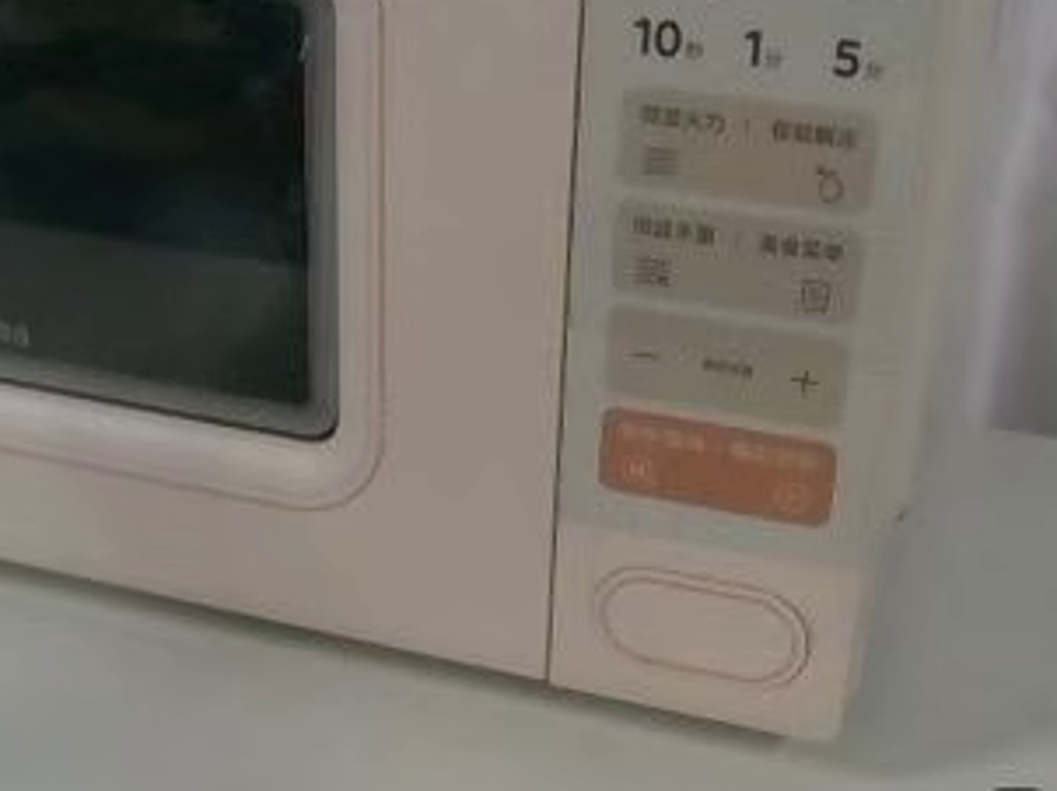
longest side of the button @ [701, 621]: 5.6 cm.
